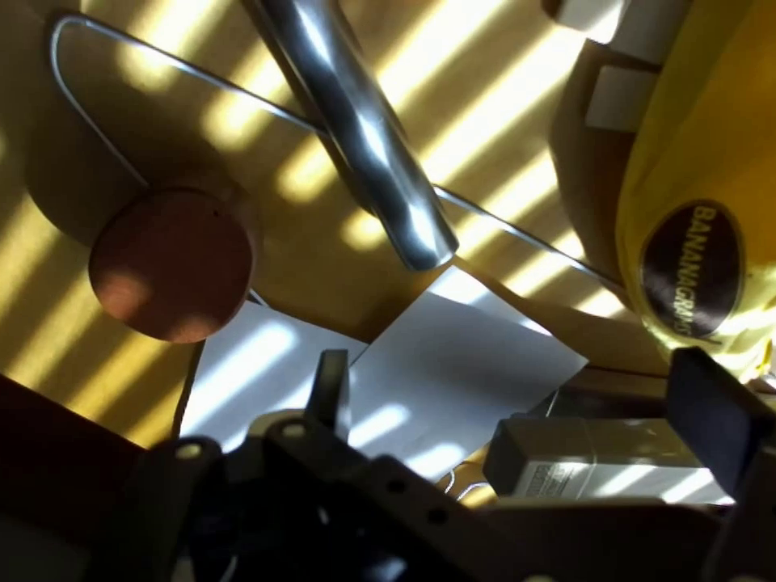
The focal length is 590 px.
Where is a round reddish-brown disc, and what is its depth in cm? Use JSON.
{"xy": [171, 263], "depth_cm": 20.4}
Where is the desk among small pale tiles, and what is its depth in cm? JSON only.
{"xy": [600, 152], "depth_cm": 20.3}
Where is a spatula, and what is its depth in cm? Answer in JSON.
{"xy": [377, 146], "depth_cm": 18.8}
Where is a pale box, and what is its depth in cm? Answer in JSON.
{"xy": [618, 445], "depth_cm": 23.0}
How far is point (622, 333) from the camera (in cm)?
25.0
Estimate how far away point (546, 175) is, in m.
0.209
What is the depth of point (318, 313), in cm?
24.9
